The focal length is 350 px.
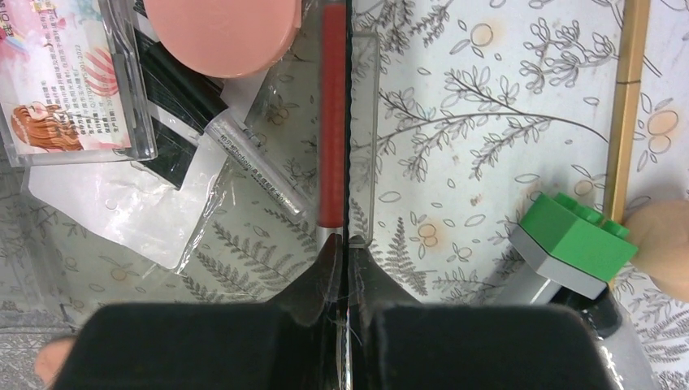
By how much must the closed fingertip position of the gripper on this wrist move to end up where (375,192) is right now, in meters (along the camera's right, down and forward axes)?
(0.015, -0.021, 0.025)

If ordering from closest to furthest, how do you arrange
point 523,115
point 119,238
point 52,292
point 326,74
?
point 326,74 < point 523,115 < point 119,238 < point 52,292

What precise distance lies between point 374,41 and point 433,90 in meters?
0.034

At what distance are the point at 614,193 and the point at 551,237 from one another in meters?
0.045

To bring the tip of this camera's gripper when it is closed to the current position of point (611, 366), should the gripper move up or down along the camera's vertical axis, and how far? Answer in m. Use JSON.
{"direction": "down", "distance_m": 0.064}

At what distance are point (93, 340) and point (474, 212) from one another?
0.169 meters

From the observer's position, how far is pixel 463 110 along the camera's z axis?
0.522 feet

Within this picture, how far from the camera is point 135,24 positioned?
139mm

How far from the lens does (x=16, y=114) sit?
0.139m

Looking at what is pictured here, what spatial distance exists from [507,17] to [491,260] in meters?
0.116

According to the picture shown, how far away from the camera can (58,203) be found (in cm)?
17.1

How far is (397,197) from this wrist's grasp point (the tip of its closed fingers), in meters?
0.041

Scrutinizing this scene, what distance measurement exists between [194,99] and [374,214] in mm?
96

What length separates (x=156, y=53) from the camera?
0.445 feet

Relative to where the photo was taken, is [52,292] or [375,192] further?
[52,292]

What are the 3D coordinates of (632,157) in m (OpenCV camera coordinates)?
(0.135, -0.020, 0.164)

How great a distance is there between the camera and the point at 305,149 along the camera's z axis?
0.550 feet

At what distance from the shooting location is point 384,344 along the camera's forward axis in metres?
0.032

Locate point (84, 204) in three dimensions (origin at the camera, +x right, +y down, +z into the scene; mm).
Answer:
(-130, 3, 172)

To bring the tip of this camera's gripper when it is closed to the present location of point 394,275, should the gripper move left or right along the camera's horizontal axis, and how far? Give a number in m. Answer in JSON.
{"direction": "right", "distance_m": 0.026}

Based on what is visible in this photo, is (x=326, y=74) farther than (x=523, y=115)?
No

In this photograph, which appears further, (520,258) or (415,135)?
(520,258)

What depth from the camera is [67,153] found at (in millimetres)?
145

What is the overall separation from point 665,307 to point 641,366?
1.86 inches

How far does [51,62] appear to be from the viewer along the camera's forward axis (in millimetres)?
133

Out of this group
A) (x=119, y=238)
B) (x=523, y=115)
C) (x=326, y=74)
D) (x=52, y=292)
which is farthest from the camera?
(x=52, y=292)

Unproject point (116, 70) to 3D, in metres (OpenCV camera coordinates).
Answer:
(-0.091, -0.051, 0.137)
